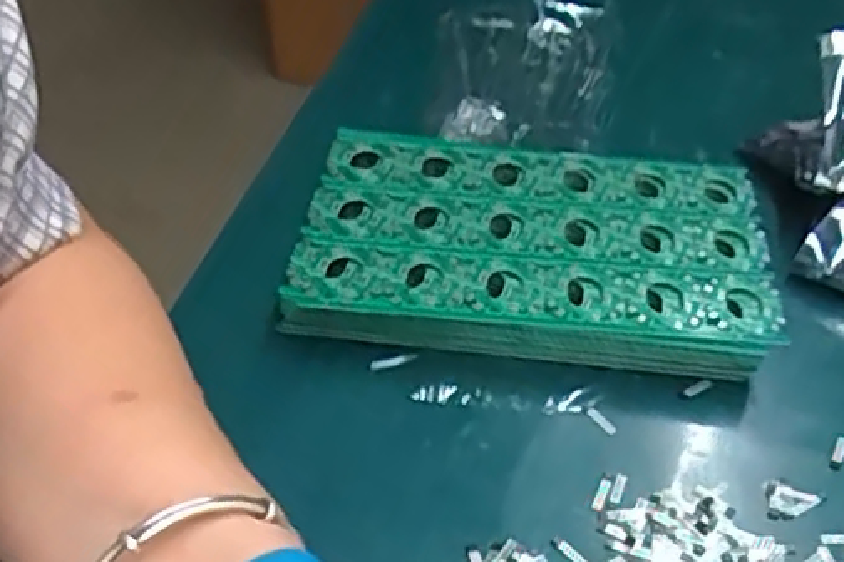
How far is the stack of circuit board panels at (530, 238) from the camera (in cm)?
43.5
